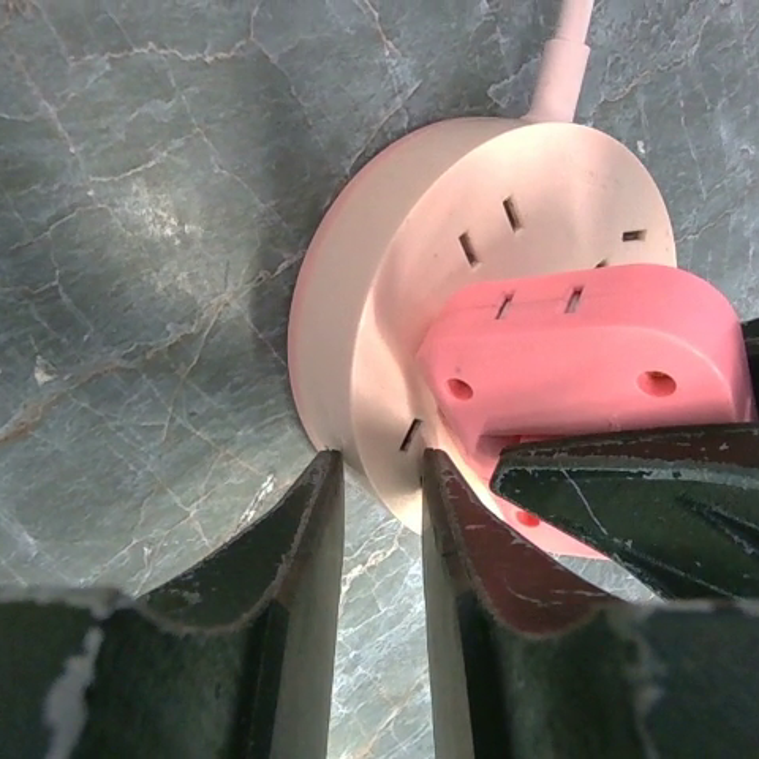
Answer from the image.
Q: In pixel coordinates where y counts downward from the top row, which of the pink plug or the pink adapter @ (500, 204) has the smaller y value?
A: the pink adapter
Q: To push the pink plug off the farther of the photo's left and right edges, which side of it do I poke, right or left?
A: right
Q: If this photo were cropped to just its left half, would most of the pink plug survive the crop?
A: no
